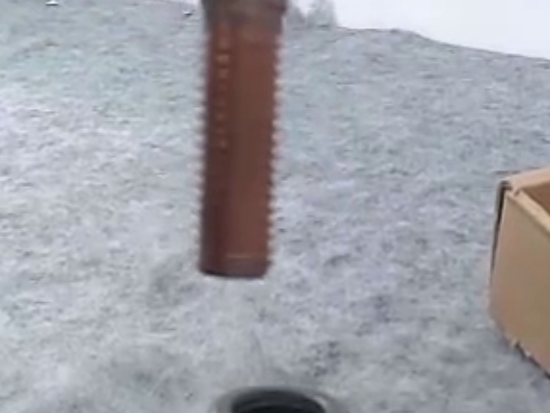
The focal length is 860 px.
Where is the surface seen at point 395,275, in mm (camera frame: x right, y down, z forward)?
(37, 21, 266)

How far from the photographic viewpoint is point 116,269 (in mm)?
281

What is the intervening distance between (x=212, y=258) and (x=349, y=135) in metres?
0.281

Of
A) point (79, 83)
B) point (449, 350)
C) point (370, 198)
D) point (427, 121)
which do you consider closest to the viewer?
point (449, 350)

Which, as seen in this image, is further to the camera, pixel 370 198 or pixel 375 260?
pixel 370 198

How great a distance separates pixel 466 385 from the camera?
216 millimetres

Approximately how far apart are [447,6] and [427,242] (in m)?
0.213

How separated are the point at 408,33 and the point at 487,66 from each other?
6.3 cm

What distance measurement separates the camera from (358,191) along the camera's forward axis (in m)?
0.317

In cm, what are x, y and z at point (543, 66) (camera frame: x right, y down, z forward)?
(13.1, -6.8, 42.3)

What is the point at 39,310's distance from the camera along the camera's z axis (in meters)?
0.263

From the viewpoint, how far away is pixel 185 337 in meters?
0.246

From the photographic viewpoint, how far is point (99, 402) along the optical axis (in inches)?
8.82

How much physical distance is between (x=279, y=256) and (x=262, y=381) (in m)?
0.063

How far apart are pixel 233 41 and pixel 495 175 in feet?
0.837

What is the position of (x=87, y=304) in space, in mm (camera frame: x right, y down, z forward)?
(-57, 30, 265)

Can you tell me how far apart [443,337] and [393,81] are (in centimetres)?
20.3

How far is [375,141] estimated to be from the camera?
356 mm

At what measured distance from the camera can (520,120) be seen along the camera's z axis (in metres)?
0.366

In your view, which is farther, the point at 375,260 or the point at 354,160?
the point at 354,160

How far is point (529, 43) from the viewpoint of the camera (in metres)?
0.435

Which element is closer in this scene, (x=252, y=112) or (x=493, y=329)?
(x=252, y=112)

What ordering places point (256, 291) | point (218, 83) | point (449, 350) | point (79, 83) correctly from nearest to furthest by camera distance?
point (218, 83), point (449, 350), point (256, 291), point (79, 83)
